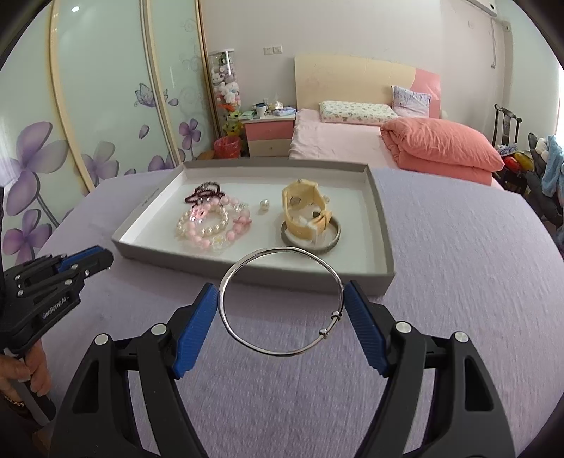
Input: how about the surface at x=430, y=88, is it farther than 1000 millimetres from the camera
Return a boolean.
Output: True
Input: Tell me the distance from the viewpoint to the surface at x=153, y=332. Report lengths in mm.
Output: 67 millimetres
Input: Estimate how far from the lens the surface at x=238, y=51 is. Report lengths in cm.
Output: 156.0 centimetres
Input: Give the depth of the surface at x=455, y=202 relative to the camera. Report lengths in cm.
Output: 27.7 centimetres
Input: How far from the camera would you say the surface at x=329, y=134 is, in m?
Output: 1.351 metres
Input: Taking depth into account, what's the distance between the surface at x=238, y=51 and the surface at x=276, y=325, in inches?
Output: 91.3 inches
